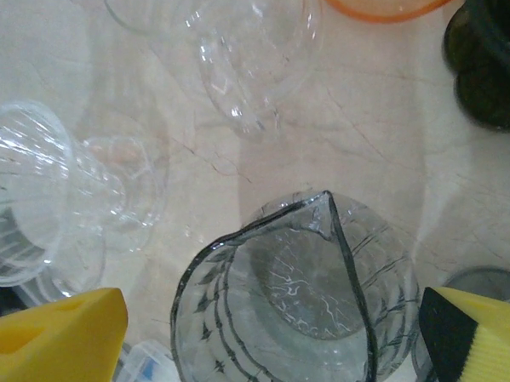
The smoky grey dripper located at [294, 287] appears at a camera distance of 20 centimeters.
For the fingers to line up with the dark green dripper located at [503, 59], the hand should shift 8 centimeters to the right.
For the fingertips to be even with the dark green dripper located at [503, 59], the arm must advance 5 centimeters.
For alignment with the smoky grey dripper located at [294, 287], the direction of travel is right.
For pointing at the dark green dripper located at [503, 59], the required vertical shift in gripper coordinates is up.
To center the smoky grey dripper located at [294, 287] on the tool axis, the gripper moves 1 centimeter to the right and 7 centimeters down.
